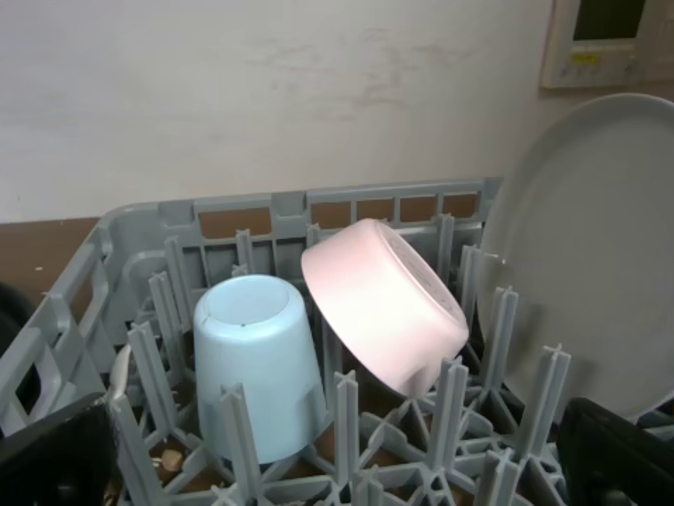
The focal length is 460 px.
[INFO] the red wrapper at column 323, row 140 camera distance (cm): not visible
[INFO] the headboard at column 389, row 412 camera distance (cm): headboard not visible
[INFO] distance the point at column 273, row 231 to the point at column 447, row 367 (cm): 22.8
[INFO] cup pixel: column 260, row 367
